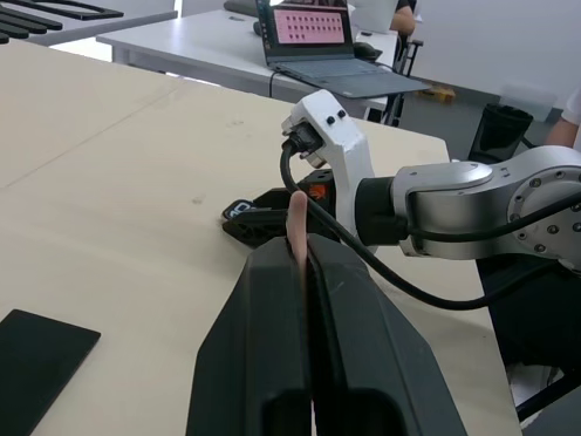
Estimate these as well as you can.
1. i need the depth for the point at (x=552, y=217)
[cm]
approx. 27.7 cm
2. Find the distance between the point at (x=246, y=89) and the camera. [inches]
approx. 40.3 in
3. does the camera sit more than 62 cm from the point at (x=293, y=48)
yes
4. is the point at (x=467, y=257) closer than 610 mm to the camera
yes
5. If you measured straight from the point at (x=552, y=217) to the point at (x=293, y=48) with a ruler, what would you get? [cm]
approx. 93.3 cm
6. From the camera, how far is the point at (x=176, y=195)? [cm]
approx. 40.9 cm
